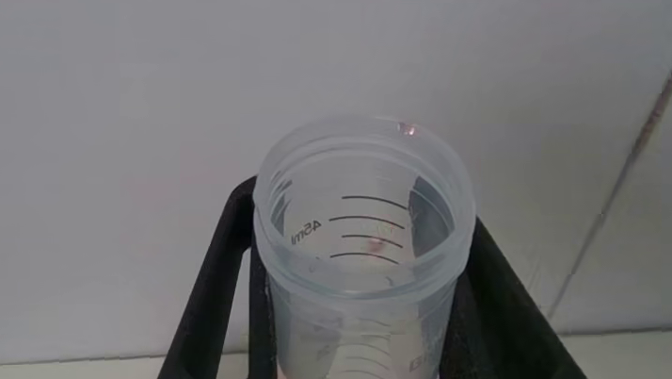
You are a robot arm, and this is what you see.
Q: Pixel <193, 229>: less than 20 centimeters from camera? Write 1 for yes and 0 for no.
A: 0
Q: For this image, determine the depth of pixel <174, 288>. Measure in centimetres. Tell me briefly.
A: It's roughly 32.5 centimeters from the lens.
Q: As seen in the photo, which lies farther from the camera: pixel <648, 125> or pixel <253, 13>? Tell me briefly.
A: Pixel <648, 125> is the farther one.
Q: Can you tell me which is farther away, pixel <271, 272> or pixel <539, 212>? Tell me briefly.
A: Pixel <539, 212> is farther.
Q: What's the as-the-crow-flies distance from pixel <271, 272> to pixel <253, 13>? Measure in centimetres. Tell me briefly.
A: About 14.2 centimeters.
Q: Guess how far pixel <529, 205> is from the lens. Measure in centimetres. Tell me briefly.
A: Around 31.0 centimeters.
